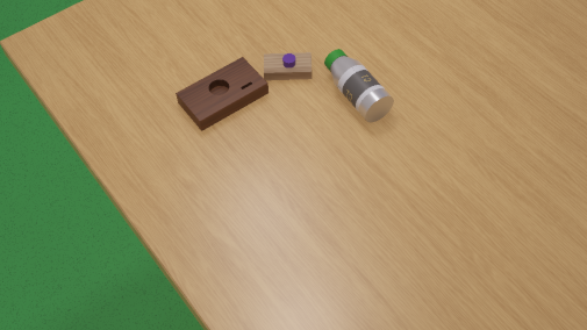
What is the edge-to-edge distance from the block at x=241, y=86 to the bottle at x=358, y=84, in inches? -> 3
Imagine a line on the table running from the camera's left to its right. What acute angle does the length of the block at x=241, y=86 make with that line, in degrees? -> 36
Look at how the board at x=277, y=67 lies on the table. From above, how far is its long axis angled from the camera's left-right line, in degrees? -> 1
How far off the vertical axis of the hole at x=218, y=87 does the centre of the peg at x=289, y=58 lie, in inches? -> 4
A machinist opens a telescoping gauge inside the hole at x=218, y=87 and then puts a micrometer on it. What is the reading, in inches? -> 1
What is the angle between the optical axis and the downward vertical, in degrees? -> 35
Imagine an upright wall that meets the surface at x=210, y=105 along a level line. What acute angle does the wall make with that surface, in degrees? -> 90
